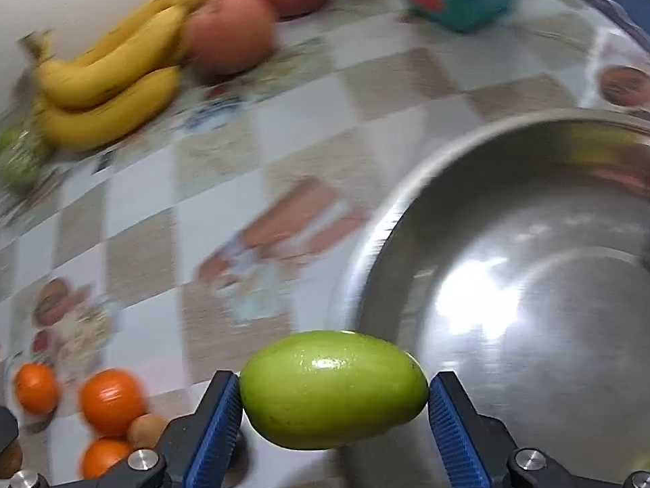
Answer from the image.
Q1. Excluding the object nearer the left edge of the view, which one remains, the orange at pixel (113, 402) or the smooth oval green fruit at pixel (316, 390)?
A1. The smooth oval green fruit.

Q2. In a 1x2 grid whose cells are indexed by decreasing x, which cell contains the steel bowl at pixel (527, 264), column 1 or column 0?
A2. Column 0.

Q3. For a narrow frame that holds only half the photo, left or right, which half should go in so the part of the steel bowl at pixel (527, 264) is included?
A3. Right.

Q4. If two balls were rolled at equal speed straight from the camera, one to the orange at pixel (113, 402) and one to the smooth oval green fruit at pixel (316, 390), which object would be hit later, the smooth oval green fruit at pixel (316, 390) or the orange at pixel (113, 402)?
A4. The orange.

